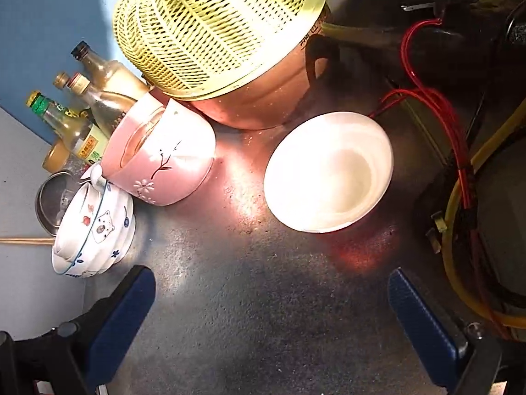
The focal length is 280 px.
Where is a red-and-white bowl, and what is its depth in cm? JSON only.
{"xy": [327, 172], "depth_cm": 25.8}
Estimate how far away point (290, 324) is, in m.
0.22
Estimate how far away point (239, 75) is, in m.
0.25
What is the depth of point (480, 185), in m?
0.17
